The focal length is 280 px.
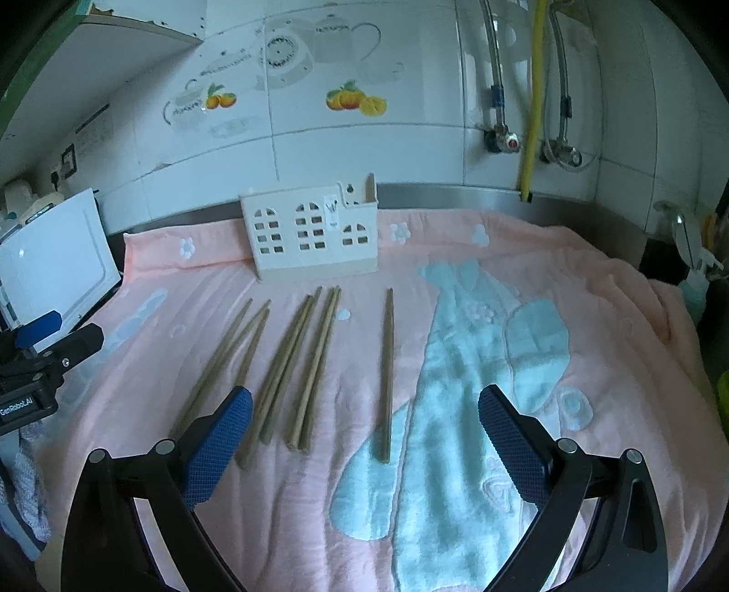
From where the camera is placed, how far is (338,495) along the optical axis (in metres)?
0.17

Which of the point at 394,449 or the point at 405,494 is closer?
the point at 405,494

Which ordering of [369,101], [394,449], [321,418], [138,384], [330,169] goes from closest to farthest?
[394,449]
[321,418]
[138,384]
[369,101]
[330,169]

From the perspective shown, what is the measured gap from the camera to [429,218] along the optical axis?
453 mm

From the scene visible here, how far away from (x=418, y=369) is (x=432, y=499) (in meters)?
0.13

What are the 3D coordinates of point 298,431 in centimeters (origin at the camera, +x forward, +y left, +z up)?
(21.1, 5.3, -10.0)

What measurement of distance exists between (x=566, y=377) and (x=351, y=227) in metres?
0.33

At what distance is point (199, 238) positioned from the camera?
18.66 inches

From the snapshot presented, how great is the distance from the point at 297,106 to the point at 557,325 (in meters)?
0.52

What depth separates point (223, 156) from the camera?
1.380 ft

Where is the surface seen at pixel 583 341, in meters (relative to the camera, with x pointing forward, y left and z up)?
(0.262, -0.267, -0.038)

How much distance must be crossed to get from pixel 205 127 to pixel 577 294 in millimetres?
697

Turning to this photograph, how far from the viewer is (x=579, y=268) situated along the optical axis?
37.2 cm

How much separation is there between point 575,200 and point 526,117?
0.664 feet

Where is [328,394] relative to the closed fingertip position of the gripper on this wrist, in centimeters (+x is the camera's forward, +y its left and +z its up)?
(11.5, 3.3, -4.0)

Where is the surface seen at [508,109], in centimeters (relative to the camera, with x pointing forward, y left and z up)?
(35.3, -25.6, 35.6)

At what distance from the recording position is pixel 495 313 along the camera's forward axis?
328 millimetres

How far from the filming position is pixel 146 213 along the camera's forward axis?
18.70 inches

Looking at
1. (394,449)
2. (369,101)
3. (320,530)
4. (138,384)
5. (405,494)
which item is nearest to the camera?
(320,530)

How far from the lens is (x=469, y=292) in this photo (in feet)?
1.22

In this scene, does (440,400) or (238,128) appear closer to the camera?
(440,400)

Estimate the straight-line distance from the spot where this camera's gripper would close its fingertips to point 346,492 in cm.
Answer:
10.1

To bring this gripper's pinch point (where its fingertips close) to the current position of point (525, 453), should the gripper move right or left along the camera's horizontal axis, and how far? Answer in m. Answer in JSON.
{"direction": "right", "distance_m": 0.046}

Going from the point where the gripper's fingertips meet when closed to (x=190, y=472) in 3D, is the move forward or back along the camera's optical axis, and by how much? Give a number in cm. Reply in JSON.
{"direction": "back", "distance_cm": 7.5}

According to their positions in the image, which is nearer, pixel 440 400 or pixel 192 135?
pixel 440 400

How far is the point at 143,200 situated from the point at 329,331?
55.5 cm

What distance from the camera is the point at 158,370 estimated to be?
0.872ft
